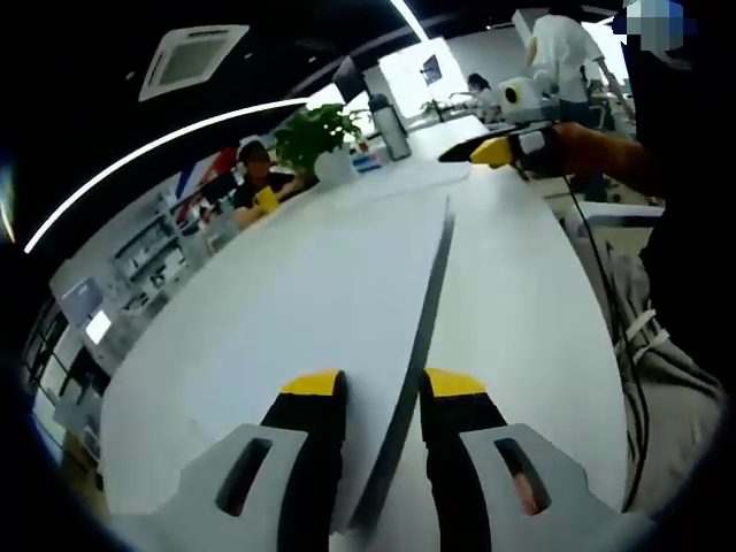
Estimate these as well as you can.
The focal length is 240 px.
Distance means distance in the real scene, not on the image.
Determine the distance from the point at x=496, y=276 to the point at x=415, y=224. distance from the point at x=496, y=276 to the point at x=415, y=224 is roughly 10.3 centimetres
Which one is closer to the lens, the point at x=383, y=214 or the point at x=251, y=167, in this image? In this photo, of the point at x=383, y=214 and the point at x=251, y=167, the one closer to the camera is the point at x=383, y=214.
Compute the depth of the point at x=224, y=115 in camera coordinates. Measured from the camera, the point at x=224, y=115 is 323.0 centimetres away.
